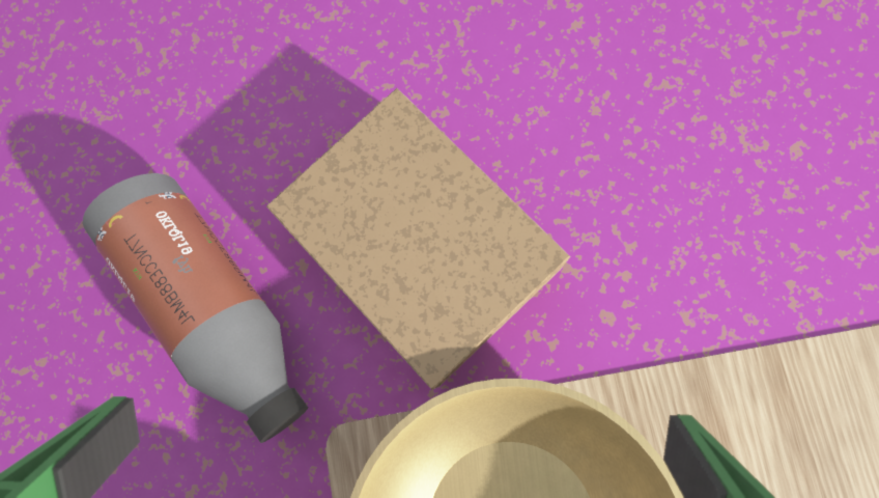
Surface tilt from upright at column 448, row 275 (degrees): 90
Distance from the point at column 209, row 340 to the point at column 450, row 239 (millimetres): 134
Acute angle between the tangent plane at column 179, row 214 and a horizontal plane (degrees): 58
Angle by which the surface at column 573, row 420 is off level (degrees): 55
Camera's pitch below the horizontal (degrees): 78
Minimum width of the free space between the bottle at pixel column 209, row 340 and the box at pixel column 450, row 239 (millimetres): 36
